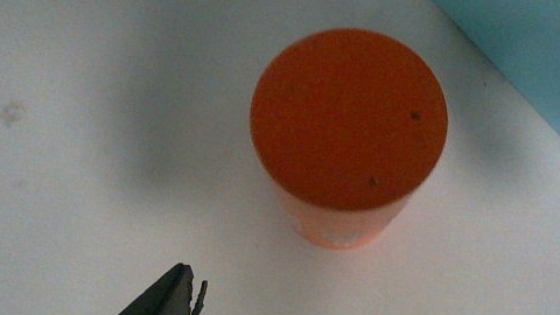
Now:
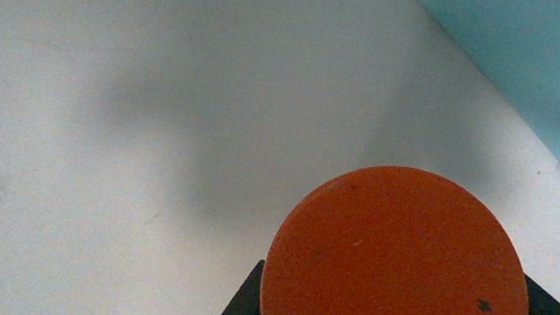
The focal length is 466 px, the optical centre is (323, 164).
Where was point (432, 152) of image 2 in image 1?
hidden
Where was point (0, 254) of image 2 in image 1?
[22, 160]
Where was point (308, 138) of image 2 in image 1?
hidden
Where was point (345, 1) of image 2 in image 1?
out of view
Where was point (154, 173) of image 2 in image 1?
[152, 92]
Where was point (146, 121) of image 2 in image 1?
[144, 51]
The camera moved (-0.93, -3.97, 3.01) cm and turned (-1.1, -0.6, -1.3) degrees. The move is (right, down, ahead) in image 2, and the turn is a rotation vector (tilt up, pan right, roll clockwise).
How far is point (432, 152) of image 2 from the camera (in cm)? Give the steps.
Same point in image 1: hidden, so can't triangulate
Depth ≈ 17.9 cm
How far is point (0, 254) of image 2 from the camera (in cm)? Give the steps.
Same point in image 1: (22, 160)
Lens distortion: small
Corrected for the turn = (22, 160) rotated by (1.1, 0.6, 1.3) degrees = (29, 144)
Disparity in y = 144 - 254 = -110 px
Pixels from centre = 144 - 164 = -20 px
Depth = (focal length · move down - pixels from centre · move ahead) / disparity = (466 · (-3.97) - (-20) · 3.01) / (-110) = (-1850.02 - (-60.2)) / (-110) = -1789.82 / (-110) = 16.3 cm
